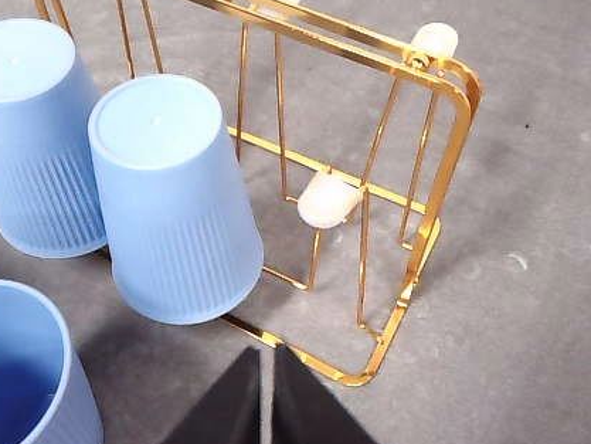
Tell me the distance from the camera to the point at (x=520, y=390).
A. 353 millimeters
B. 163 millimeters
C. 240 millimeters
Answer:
A
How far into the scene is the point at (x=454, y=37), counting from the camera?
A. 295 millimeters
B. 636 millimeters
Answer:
A
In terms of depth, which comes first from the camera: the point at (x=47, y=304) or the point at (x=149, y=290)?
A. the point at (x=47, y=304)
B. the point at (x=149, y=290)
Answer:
A
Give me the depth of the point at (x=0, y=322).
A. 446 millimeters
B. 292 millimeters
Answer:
B
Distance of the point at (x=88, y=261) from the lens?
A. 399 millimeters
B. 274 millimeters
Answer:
A
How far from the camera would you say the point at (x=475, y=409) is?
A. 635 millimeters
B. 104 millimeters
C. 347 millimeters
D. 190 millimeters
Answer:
C
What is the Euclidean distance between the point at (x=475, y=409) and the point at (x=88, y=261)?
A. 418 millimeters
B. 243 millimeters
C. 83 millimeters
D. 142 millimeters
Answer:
B
